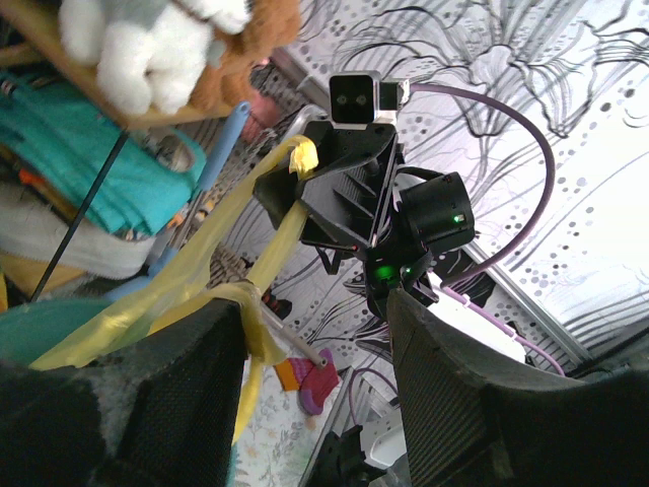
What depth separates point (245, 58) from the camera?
56.3 cm

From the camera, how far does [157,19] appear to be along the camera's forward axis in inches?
15.96

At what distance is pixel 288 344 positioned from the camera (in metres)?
0.941

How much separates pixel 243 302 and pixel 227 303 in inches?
0.50

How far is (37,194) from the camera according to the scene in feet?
1.625

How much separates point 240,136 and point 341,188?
22.10 inches

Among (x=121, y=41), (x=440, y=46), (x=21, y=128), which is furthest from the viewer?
(x=440, y=46)

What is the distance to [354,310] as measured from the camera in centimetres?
98.4

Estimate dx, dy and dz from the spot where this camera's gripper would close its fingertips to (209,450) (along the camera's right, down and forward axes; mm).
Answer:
(-26, 34, -54)

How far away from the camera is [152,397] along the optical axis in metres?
0.063

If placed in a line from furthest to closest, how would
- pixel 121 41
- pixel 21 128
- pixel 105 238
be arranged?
pixel 105 238
pixel 21 128
pixel 121 41

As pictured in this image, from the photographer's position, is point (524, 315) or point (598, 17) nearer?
point (598, 17)

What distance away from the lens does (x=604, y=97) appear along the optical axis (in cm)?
67.3

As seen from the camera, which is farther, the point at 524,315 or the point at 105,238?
the point at 524,315

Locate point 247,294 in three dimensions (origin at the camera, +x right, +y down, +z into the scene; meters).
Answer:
(-0.026, 0.015, 0.132)

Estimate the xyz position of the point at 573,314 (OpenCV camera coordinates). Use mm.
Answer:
(518, 134, 811)

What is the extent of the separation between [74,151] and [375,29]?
580 millimetres

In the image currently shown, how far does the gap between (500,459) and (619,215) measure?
33.44 inches

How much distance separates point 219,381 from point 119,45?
1.423 feet

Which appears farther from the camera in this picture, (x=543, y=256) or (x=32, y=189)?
(x=543, y=256)

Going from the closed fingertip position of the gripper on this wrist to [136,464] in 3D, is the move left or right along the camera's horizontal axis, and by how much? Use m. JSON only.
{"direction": "left", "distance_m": 0.029}

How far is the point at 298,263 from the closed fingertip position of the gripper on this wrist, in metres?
0.846

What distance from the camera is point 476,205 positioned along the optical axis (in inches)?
31.71

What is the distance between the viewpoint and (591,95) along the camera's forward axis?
0.679 meters

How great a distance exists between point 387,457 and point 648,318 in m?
0.580

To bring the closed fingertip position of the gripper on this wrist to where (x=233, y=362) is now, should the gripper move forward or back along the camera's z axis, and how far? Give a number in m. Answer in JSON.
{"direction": "back", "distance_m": 0.031}

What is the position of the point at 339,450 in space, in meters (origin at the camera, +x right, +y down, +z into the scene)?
(0.028, 0.379, 0.738)
